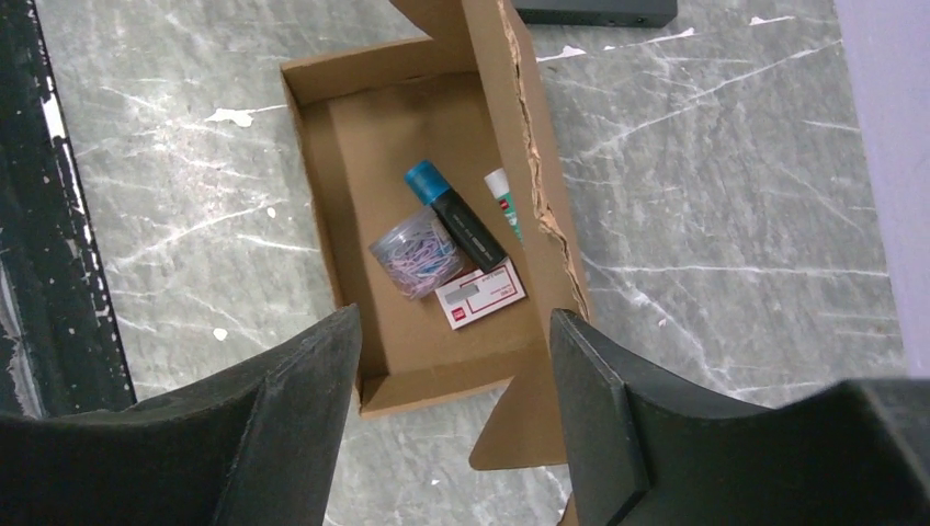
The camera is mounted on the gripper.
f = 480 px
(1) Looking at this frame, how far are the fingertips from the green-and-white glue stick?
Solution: 27.3 centimeters
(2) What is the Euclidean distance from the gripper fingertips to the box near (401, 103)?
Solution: 30.3 centimeters
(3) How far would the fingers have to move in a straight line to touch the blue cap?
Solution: 25.6 centimeters
